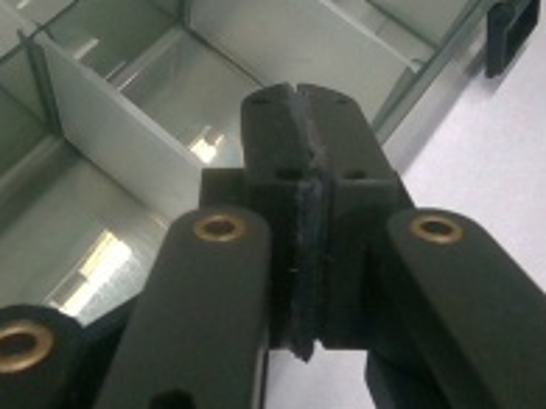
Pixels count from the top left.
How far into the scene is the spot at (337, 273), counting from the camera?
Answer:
Approximately 8 centimeters.
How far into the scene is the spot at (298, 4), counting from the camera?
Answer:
Approximately 14 centimeters.
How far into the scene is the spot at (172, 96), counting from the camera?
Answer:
Approximately 16 centimeters.
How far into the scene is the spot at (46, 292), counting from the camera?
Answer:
Approximately 14 centimeters.
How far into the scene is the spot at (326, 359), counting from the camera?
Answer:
Approximately 14 centimeters.
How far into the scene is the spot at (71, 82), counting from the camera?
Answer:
Approximately 12 centimeters.
